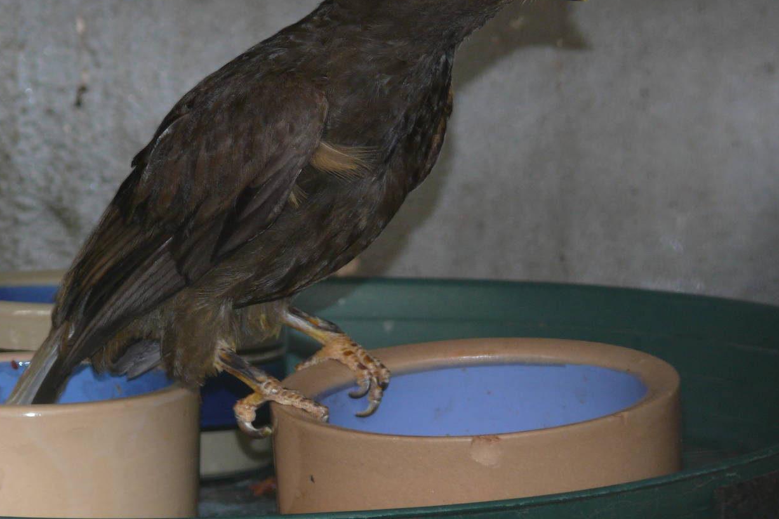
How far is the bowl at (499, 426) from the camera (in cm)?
260.5
